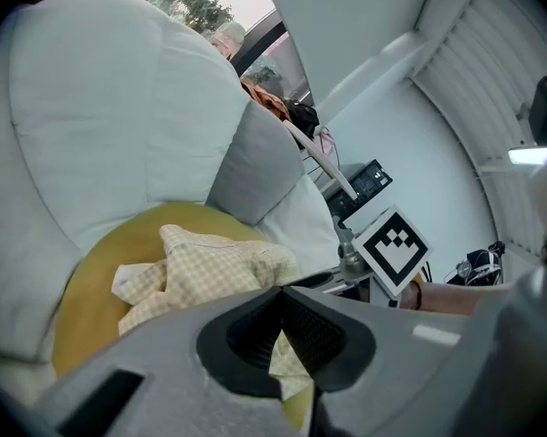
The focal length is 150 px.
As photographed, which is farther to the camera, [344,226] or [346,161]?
[344,226]

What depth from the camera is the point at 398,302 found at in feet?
0.340

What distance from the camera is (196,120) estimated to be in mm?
209

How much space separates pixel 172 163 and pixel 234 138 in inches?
5.79

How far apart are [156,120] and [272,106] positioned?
2.454ft

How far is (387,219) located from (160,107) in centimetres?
32.7

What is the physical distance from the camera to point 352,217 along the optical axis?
2328 mm

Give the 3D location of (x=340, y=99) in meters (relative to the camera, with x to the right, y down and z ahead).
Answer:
(0.649, -1.172, 1.116)

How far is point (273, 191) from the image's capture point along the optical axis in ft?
1.215

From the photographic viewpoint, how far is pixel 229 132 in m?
0.280

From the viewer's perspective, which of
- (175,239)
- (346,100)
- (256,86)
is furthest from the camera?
(346,100)

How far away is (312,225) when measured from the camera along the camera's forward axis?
0.400 meters

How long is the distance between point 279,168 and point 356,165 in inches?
91.69

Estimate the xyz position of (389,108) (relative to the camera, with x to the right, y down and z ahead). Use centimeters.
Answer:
(188.2, -179.2, 165.5)

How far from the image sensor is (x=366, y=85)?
98.1cm

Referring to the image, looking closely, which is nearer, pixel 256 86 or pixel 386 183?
pixel 256 86

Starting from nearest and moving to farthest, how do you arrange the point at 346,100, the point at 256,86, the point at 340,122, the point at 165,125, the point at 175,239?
the point at 175,239 < the point at 165,125 < the point at 256,86 < the point at 346,100 < the point at 340,122

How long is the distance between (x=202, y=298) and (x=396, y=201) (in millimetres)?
2831

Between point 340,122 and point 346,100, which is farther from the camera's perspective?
point 340,122

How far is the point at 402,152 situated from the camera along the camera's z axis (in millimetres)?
1775

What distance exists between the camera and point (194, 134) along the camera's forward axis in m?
0.217

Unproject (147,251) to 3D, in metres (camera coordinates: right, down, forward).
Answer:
(-0.154, 0.041, 0.150)

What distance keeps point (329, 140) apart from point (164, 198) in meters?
1.389
